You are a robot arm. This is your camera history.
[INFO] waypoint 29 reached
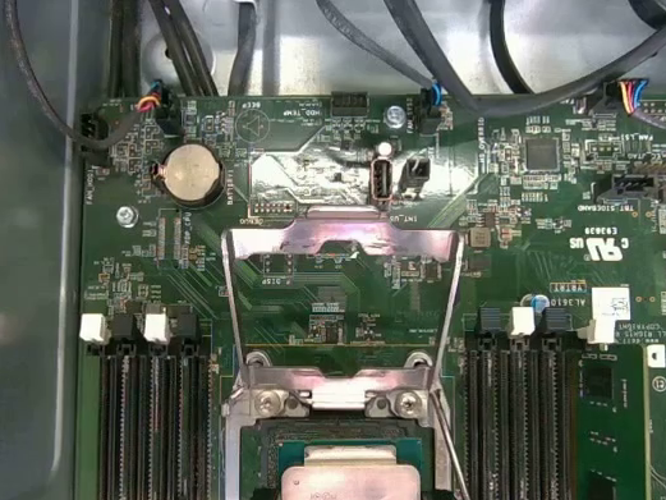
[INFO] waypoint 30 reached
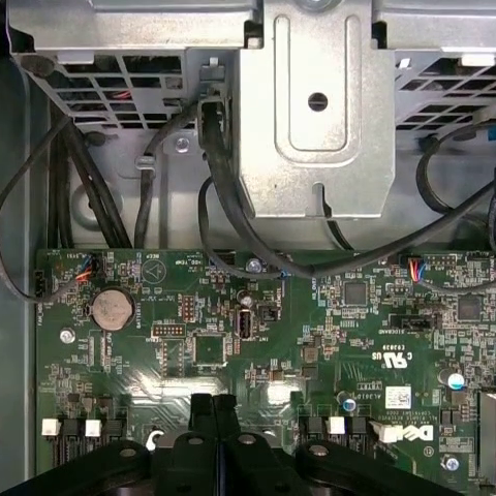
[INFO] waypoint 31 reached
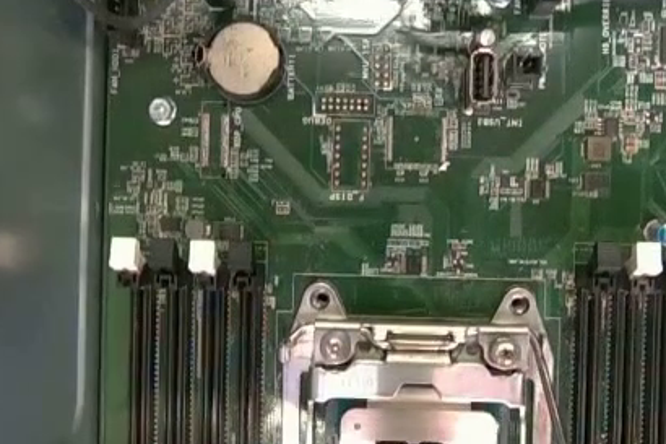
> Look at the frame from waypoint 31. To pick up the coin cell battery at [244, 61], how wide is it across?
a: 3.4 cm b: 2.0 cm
b
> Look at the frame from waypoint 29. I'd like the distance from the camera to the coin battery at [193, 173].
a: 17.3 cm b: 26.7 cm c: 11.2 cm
a
